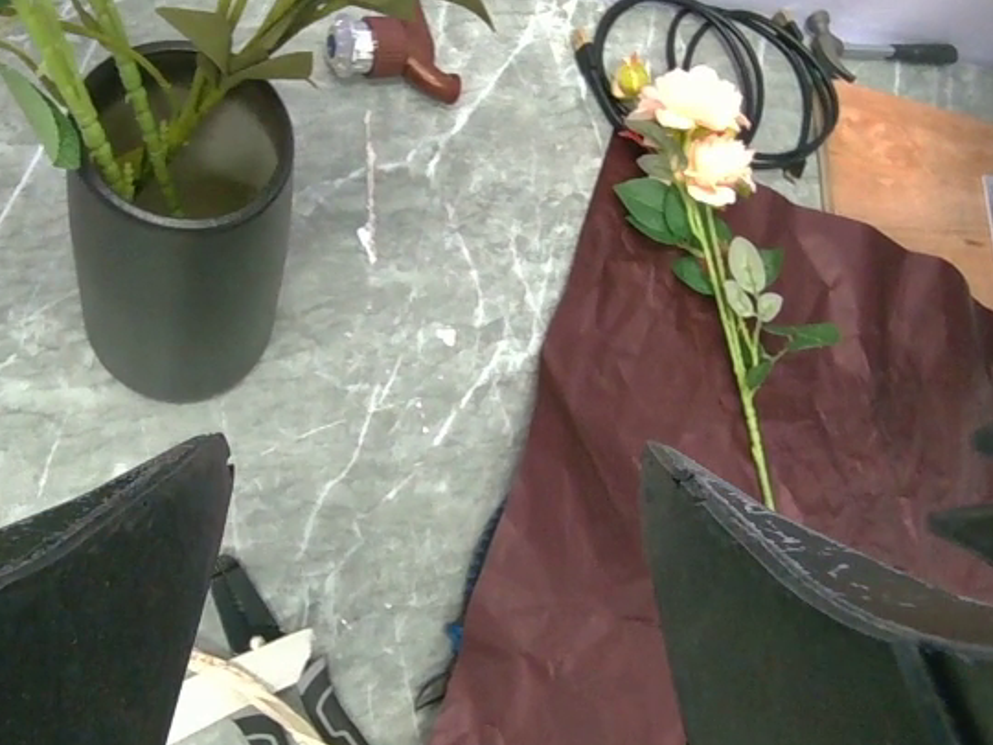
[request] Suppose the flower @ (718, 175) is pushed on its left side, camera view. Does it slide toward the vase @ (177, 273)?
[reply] no
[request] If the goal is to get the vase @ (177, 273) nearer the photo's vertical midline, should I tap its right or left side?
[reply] left
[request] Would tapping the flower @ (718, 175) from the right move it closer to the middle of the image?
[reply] yes
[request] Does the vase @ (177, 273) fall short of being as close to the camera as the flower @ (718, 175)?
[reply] no
